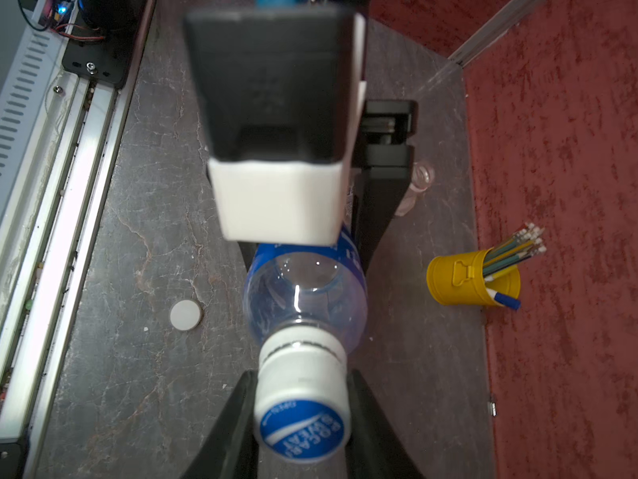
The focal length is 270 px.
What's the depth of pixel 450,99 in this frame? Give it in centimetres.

69.6 centimetres from the camera.

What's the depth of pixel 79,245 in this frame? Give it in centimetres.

31.7 centimetres from the camera.

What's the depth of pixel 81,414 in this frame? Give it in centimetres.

29.2 centimetres from the camera.

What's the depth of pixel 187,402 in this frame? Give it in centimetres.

34.0 centimetres from the camera.

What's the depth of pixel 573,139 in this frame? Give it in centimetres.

52.9 centimetres from the camera.

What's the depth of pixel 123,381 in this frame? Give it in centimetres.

31.4 centimetres from the camera.

